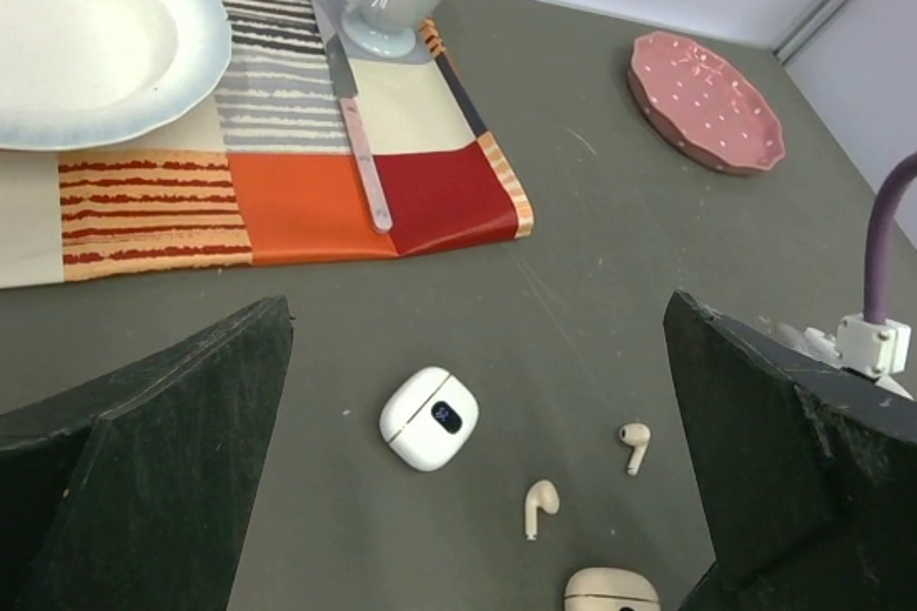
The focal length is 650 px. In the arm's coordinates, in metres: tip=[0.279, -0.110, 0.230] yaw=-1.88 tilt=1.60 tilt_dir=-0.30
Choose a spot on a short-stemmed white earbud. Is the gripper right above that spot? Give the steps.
Short-stemmed white earbud: at (541, 495)
Going straight down, the gripper lands at: (288, 554)
Offset right in the picture ≈ 0.129 m
Offset up in the picture ≈ 0.043 m
Picture right, in the arm's axes = (cos(yaw), sin(yaw)) = (cos(-1.88), sin(-1.88)) = (-0.304, -0.953)
Picture up, in the arm's axes = (-sin(yaw), cos(yaw)) = (0.953, -0.304)
Move = offset right × picture right + offset up × picture up = 0.129 × (-0.304, -0.953) + 0.043 × (0.953, -0.304) = (0.002, -0.136) m
Target = tip + move = (0.279, -0.110) + (0.002, -0.136) = (0.281, -0.246) m
Distance to move = √(0.002² + (-0.136)²) = 0.136 m
Lined up (within 0.02 m)? 0.136 ≥ 0.02, so no
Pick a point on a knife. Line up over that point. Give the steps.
Knife: at (342, 79)
Going straight down, the gripper lands at: (288, 554)
Offset right in the picture ≈ -0.028 m, ignoring height (the point only appears right of the landing spot because of the viewpoint)
Offset up in the picture ≈ 0.324 m
Picture right, in the arm's axes = (cos(yaw), sin(yaw)) = (cos(-1.88), sin(-1.88)) = (-0.304, -0.953)
Picture up, in the arm's axes = (-sin(yaw), cos(yaw)) = (0.953, -0.304)
Move = offset right × picture right + offset up × picture up = -0.028 × (-0.304, -0.953) + 0.324 × (0.953, -0.304) = (0.317, -0.072) m
Target = tip + move = (0.279, -0.110) + (0.317, -0.072) = (0.596, -0.182) m
Distance to move = √(0.317² + (-0.072)²) = 0.325 m
Lined up before moving (within 0.02 m)? 0.325 ≥ 0.02, so no
